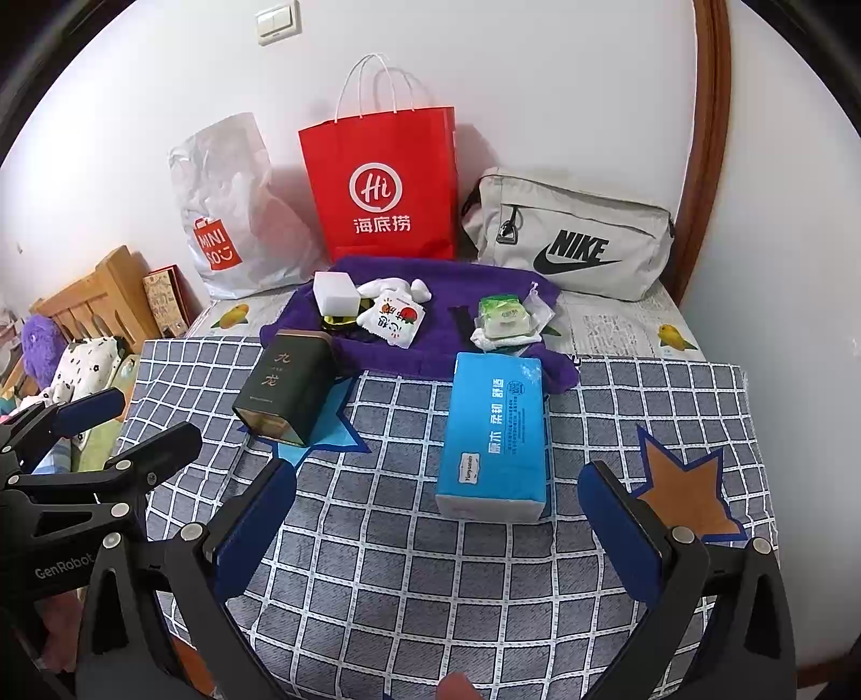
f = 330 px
- How wide should I open the fingers to get around the blue tissue pack (mm)? Just the number.
= 85
- Measure the white sponge block @ (336, 295) to the purple towel @ (456, 285), straight line. [mm] Just the number.
= 192
- Which one is more distant from the lens: the blue tissue pack or the white sponge block?
= white sponge block
